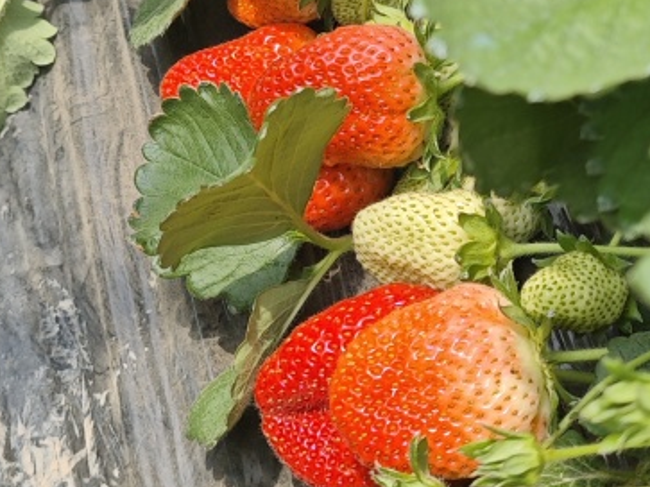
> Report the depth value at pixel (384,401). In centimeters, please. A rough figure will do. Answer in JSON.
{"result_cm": 49}
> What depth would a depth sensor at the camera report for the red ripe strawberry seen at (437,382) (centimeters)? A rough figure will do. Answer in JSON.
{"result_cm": 48}
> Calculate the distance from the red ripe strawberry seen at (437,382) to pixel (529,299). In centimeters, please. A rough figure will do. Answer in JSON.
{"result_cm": 3}
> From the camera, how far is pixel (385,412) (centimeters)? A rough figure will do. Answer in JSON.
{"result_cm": 49}
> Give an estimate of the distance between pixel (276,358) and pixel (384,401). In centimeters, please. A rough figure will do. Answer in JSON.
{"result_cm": 5}
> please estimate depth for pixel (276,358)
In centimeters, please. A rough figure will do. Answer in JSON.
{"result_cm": 54}
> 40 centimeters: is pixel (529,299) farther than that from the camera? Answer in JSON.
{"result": true}
